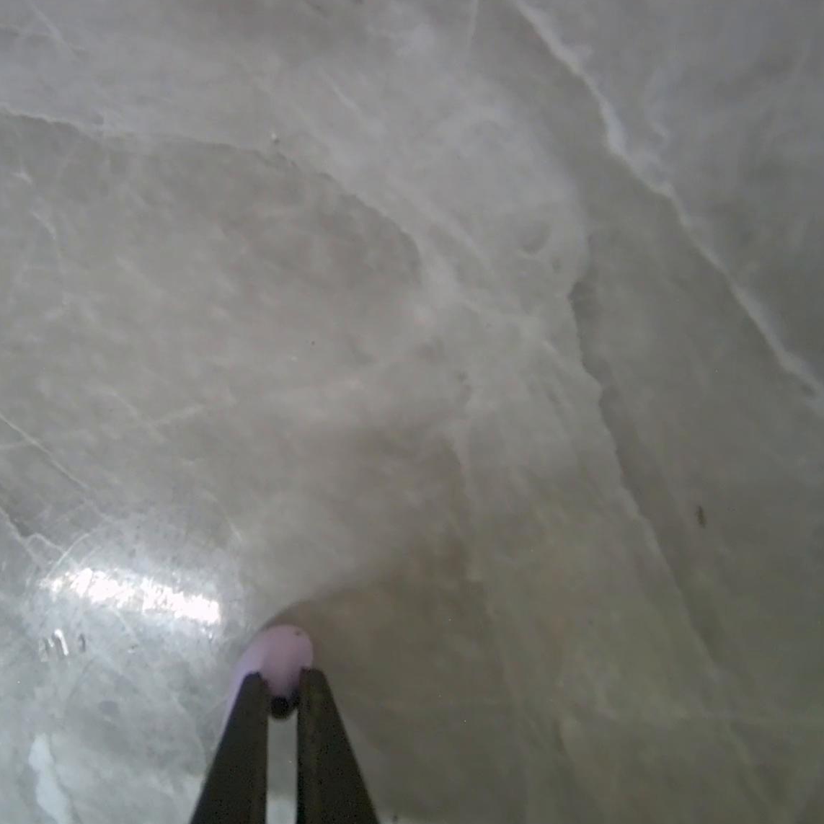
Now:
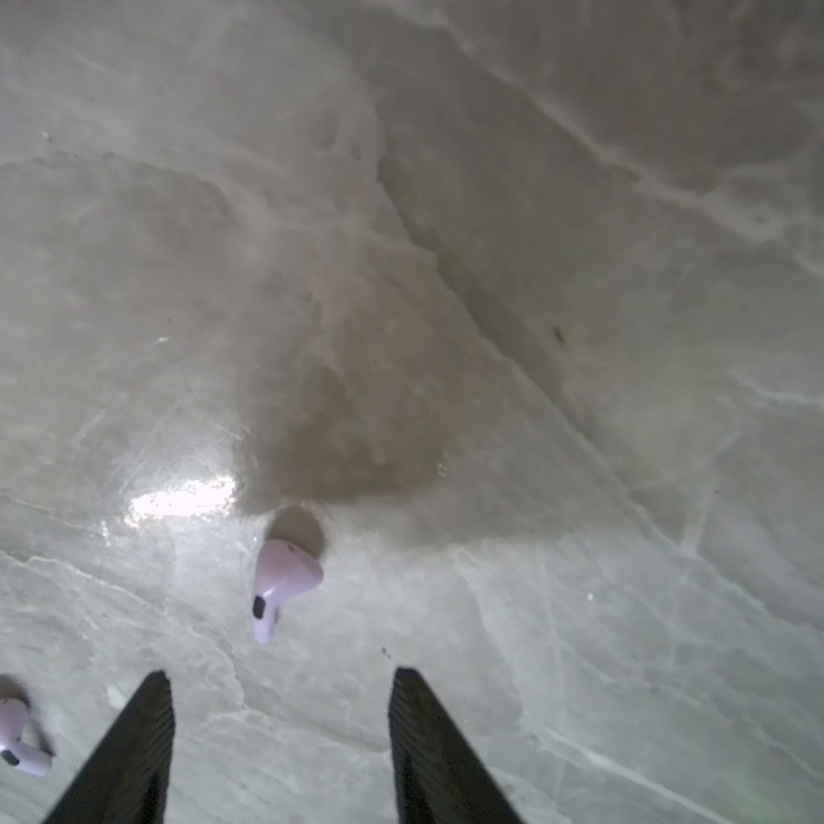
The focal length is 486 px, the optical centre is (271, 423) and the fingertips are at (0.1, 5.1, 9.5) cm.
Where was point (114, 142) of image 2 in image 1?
[334, 168]
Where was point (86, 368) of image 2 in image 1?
[205, 356]
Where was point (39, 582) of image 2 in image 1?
[26, 568]
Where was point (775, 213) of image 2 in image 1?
out of view
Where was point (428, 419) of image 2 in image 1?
[541, 551]
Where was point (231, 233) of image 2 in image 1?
[410, 288]
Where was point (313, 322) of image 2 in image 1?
[458, 404]
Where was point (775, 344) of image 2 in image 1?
out of view
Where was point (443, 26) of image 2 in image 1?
[669, 197]
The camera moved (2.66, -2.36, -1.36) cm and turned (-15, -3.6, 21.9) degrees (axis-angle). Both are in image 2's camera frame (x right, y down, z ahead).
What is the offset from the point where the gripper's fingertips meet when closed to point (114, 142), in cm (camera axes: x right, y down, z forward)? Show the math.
Same point in image 1: (334, 168)
Lens distortion: small
With the camera's turn undone = (334, 168) rotated by (15, 3.6, -21.9) degrees = (232, -37)
Parallax in y = -37 - 142 = -179 px
Pixels from centre = -37 - 423 = -460 px
Depth = (focal length · move down - pixels from centre · move ahead) / parallax = (486 · (-2.36) - (-460) · (-1.36)) / (-179) = (-1146.96 - 625.6) / (-179) = -1772.56 / (-179) = 9.9 cm
Right of the camera ≈ -3.2 cm
Down from the camera ≈ -5.4 cm
Offset = (right, down, depth) - fingertips = (-3.2, -5.4, 9.9) - (0.1, 5.1, 9.5) = (-3.3, -10.5, 0.4) cm
Between the fingers? no
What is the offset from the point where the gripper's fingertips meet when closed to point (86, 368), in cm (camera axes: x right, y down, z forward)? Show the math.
Same point in image 1: (205, 356)
Lens distortion: small
With the camera's turn undone = (205, 356) rotated by (15, 3.6, -21.9) degrees = (186, 249)
Parallax in y = 249 - 368 = -119 px
Pixels from centre = 249 - 423 = -174 px
Depth = (focal length · move down - pixels from centre · move ahead) / parallax = (486 · (-2.36) - (-174) · (-1.36)) / (-119) = (-1146.96 - 236.64) / (-119) = -1383.6 / (-119) = 11.6 cm
Right of the camera = (x - centre x) · depth / focal length = (86 - 271) · 11.6 / 486 = -4.4 cm
Down from the camera = (y - centre y) · depth / focal length = (368 - 423) · 11.6 / 486 = -1.3 cm
Offset = (right, down, depth) - fingertips = (-4.4, -1.3, 11.6) - (0.1, 5.1, 9.5) = (-4.5, -6.4, 2.1) cm
Between the fingers? no
